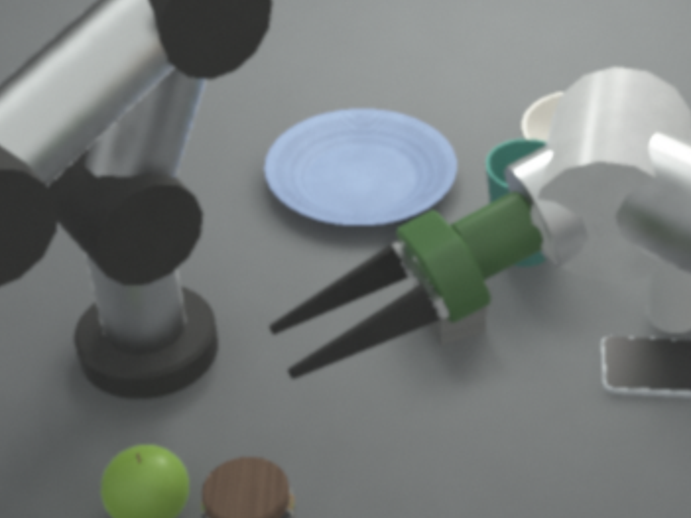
how far away is the phone seen at (x=680, y=369) from the camera in this shot -> roughly 120.5 cm
Find out if the plate seen at (x=361, y=166) is farther than 200 cm from the camera -> no
When you look at this picture and think about how far things are from the camera, which would you say is nearer, the point at (x=193, y=294) or the point at (x=172, y=101)? -> the point at (x=172, y=101)
